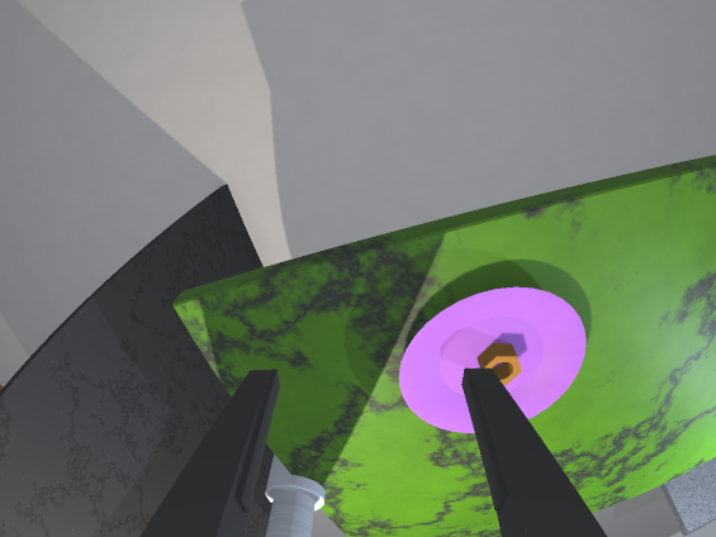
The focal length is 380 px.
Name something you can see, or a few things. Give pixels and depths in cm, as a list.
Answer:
- plate (482, 326): 34.6 cm
- nut (501, 355): 33.9 cm

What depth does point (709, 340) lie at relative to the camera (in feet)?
1.159

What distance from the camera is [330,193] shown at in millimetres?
1000

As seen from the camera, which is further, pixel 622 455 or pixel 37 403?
pixel 622 455

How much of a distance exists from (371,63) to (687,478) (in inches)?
77.77

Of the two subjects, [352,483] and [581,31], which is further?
[581,31]

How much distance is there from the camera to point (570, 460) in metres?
0.463

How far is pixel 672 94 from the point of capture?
0.776 metres

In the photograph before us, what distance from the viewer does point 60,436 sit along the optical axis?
1.119 feet

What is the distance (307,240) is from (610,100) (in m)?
0.952

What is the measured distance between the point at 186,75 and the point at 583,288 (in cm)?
101.4

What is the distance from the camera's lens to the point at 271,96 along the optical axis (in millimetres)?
886

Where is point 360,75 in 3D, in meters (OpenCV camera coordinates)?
(0.003, -0.474, 0.853)

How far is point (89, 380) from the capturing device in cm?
42.0

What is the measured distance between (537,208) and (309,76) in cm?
75.7

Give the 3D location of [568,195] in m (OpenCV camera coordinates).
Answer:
(0.184, -0.064, 0.295)

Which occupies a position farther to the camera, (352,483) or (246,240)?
(246,240)

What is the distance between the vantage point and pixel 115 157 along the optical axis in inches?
38.01
